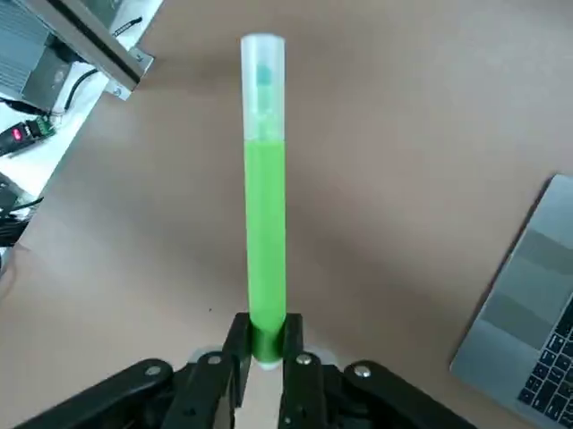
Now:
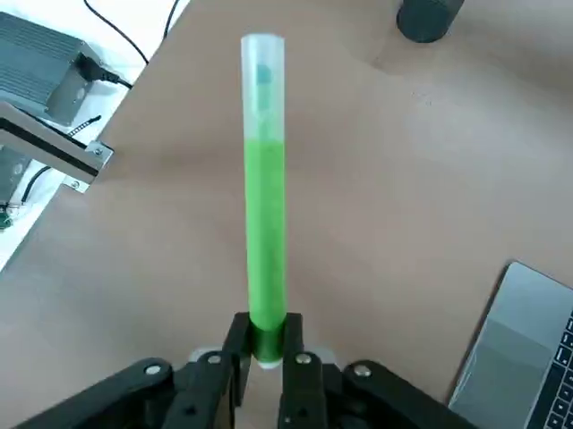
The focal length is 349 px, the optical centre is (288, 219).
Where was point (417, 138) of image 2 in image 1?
[467, 47]
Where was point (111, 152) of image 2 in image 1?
[152, 59]
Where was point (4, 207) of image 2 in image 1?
[47, 115]
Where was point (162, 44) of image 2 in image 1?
out of view
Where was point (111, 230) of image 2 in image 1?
[154, 138]
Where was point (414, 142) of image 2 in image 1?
[464, 51]
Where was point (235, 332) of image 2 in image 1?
on the gripper
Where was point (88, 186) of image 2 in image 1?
[130, 93]
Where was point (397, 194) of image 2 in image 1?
[443, 105]
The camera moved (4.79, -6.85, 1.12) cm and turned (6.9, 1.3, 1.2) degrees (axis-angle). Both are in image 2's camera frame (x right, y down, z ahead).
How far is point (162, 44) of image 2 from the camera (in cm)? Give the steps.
Same point in image 1: out of view, so can't triangulate
Estimated depth ≈ 54.5 cm
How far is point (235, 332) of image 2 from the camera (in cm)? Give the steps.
Same point in image 1: it moves with the camera, so can't triangulate
Estimated depth ≈ 13.1 cm
